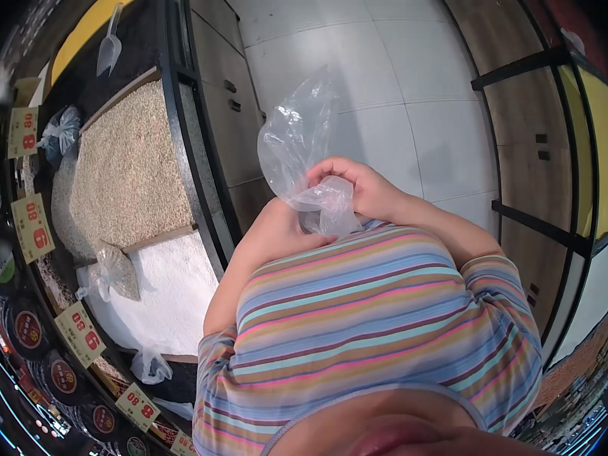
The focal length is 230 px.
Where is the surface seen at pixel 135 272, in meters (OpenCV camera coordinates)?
(-0.478, 0.122, 0.529)

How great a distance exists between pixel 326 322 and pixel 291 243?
0.128 metres

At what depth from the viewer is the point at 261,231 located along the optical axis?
306 millimetres

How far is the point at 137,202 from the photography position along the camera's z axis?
0.468m

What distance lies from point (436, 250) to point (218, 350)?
28.5 cm

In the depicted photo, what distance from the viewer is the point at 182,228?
0.499 metres

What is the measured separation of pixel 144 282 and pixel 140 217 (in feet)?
0.643

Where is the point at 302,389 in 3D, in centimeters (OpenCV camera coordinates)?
(0.0, 12.6, 15.2)

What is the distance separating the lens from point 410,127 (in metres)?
1.116

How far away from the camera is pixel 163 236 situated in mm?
494

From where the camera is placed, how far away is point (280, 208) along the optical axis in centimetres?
30.2

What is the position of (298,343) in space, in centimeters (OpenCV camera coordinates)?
(-0.5, 10.2, 18.9)

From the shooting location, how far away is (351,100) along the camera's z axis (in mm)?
1129

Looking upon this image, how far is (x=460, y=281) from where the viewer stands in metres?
0.203

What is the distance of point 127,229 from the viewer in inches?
19.20

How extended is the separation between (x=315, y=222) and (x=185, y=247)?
1.237ft
